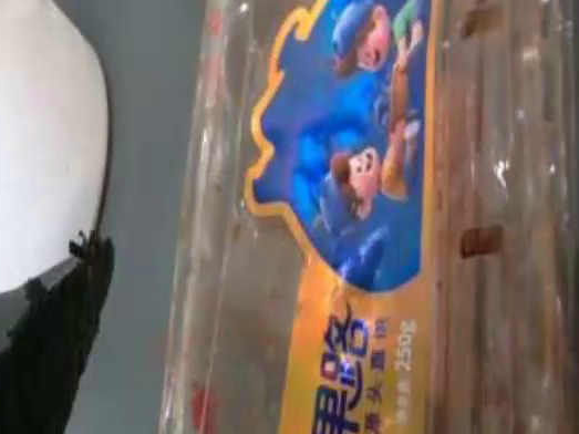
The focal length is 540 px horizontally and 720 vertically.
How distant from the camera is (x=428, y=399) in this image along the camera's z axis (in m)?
0.107

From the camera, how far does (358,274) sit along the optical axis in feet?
0.404

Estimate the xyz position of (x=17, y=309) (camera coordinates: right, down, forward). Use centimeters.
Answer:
(-4.6, 1.2, 9.1)

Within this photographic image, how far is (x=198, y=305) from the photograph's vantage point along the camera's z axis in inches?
6.16

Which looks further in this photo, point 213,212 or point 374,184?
point 213,212

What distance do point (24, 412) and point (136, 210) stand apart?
0.534 ft

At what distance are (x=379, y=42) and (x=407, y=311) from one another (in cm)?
5.3

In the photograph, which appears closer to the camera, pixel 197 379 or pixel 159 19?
pixel 197 379

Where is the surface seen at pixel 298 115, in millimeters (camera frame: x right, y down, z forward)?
(2, -20, 147)

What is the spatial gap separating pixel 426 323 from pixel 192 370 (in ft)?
0.233

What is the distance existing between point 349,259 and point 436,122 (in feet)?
0.100

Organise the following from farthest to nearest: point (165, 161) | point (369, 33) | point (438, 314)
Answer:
1. point (165, 161)
2. point (369, 33)
3. point (438, 314)

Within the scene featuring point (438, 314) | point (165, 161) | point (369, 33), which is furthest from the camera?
point (165, 161)

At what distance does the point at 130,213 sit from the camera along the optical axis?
247mm

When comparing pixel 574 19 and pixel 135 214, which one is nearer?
pixel 574 19

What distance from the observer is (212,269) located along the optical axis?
0.517 ft

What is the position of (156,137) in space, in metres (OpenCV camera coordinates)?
(-0.061, -0.027, 0.249)

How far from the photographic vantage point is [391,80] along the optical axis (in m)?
0.131

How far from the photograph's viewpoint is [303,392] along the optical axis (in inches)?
4.89

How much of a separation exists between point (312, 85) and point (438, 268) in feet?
0.178

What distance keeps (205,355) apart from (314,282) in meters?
0.041

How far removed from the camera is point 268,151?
0.494 feet

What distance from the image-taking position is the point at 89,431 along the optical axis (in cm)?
22.7
